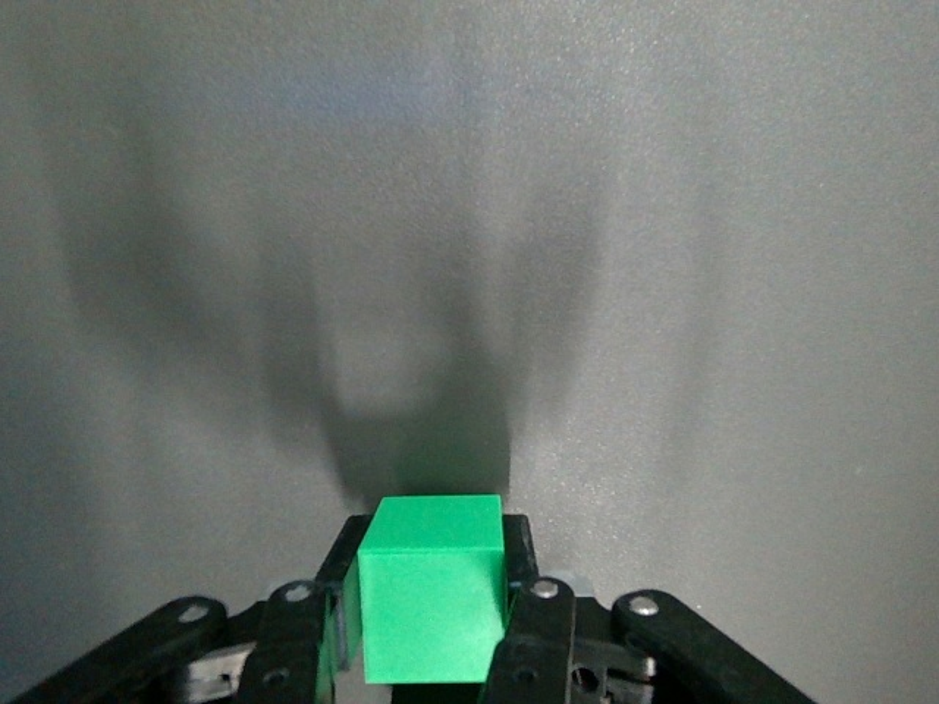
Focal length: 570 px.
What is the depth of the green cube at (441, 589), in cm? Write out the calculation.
Actual size ~ 3.4 cm
Edge pixels: (358, 589), (506, 589)
Size in pixels = 506 - 358 = 148 px
Distance from the camera = focal length * actual size / size in pixels = 570 * 3.4 / 148 = 13.1 cm
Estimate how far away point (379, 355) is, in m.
0.162
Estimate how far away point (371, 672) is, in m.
0.131
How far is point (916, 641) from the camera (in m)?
0.197
